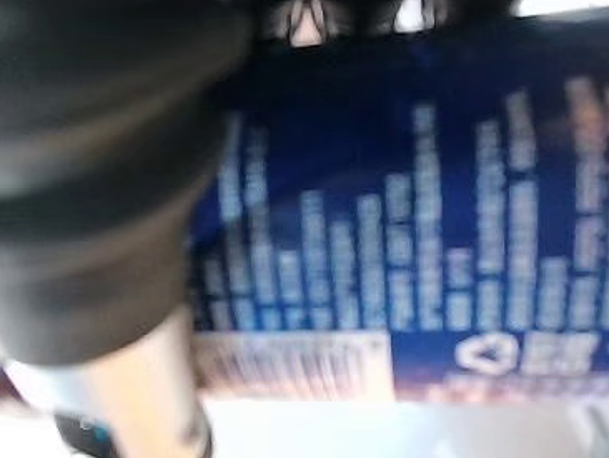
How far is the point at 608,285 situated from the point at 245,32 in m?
0.058

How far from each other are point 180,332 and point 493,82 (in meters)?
0.055

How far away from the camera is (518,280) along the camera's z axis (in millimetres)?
75

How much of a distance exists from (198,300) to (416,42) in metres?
0.050

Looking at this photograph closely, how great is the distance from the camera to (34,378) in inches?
2.79

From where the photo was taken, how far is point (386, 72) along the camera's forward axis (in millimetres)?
79

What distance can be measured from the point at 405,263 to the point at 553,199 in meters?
0.020

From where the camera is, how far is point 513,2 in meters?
0.092

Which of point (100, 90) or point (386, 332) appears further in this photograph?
point (386, 332)

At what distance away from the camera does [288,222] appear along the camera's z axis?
77 millimetres

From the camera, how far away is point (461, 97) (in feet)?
0.247

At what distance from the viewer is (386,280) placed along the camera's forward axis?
7.7 cm

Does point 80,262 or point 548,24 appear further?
point 548,24

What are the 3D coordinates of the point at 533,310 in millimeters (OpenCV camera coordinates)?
(32, 12, 76)

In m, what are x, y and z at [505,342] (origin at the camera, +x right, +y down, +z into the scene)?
(0.030, 0.017, 0.079)

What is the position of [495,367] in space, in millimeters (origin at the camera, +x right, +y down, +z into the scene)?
(30, 22, 82)

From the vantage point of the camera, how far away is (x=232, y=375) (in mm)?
89

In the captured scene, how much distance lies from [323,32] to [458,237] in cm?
4.4

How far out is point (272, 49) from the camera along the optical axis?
0.284 ft

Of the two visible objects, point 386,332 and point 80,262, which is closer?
point 80,262

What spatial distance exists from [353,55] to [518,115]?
0.081ft
